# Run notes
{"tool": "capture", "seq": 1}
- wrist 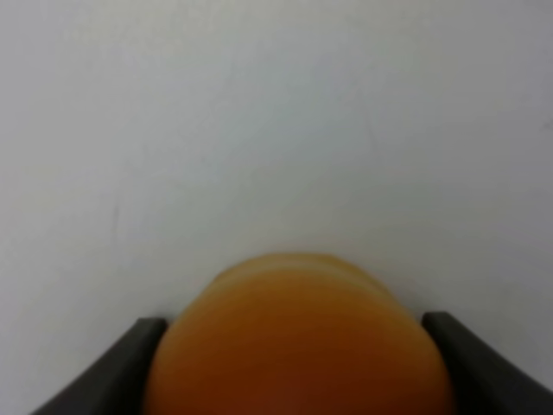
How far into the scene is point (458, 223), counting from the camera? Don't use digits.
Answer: Twelve centimetres
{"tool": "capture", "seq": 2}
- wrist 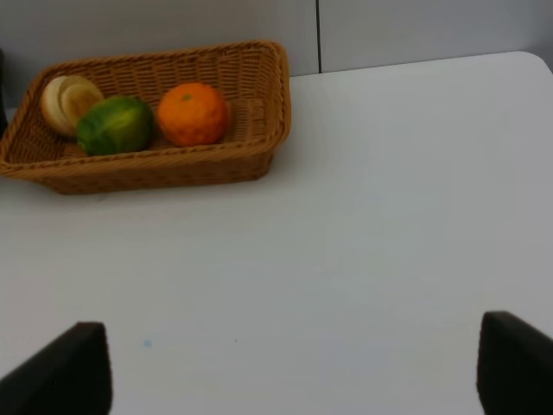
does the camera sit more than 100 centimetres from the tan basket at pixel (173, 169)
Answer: No
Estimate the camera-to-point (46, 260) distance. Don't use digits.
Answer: Fifty centimetres
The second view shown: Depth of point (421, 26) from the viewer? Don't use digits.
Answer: Sixty-one centimetres
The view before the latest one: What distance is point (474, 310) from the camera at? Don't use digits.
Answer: Twelve centimetres
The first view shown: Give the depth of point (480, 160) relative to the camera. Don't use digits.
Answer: Eleven centimetres
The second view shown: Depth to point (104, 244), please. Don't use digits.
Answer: Fifty centimetres
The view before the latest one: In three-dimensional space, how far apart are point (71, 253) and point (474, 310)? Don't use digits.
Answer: Nine centimetres
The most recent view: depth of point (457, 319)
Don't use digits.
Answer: Forty-one centimetres
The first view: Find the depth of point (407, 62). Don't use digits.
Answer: Eleven centimetres
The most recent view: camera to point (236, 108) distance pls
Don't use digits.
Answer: Sixty-two centimetres
